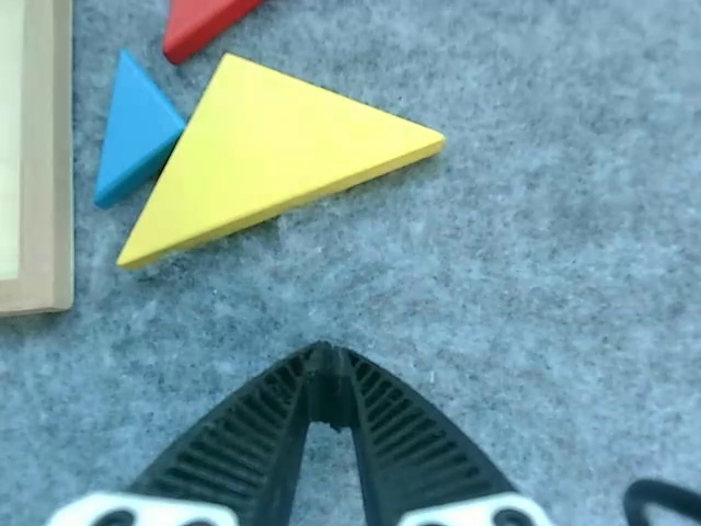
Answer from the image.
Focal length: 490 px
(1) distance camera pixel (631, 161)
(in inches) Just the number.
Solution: 5.3
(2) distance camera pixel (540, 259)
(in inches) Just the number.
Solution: 5.3
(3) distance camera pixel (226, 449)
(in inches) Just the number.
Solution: 3.5
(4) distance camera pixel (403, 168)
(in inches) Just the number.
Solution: 5.5
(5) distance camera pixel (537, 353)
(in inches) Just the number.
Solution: 5.1
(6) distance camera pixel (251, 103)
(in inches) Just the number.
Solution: 5.4
